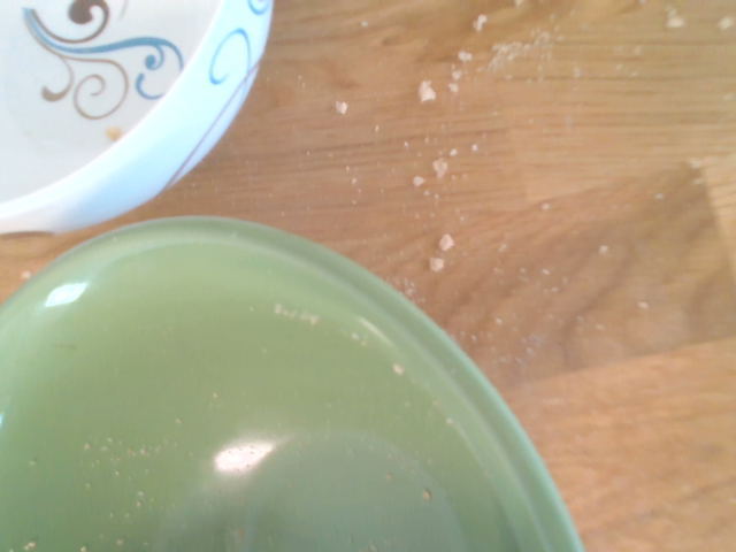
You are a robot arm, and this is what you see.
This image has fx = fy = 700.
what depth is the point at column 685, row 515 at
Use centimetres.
18.2 cm, roughly.
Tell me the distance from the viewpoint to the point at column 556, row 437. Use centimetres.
18.9 cm from the camera.
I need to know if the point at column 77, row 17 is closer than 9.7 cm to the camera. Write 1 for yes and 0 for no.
0
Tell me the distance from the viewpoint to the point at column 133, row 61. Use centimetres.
21.4 cm.
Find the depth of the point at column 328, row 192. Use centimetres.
Roughly 20.6 cm.
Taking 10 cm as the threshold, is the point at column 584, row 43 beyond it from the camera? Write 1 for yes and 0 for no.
1
